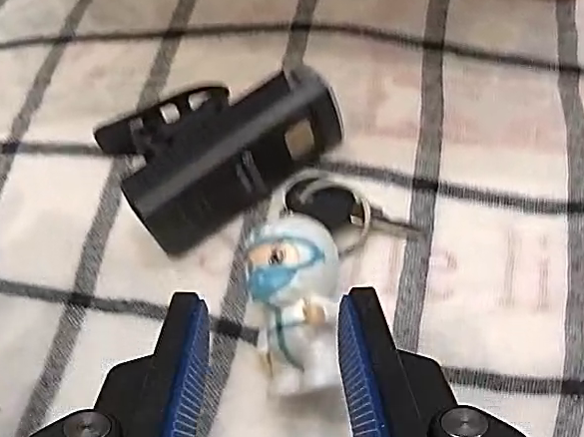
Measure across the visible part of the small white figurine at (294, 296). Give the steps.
Real size ~ 4.8 cm
Edges: (287, 213), (303, 392)
Size in the image = sqrt((303 - 287)**2 + (392 - 213)**2) = 180 px
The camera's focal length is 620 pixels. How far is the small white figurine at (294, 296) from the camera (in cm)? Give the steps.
Depth = focal length * real size / size in the image = 620 * 4.8 / 180 = 16.5 cm
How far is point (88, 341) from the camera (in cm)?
18.2
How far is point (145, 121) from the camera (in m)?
0.21
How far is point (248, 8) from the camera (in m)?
0.25
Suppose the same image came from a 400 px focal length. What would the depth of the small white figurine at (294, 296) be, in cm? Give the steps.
Depth = focal length * real size / size in the image = 400 * 4.8 / 180 = 10.7 cm
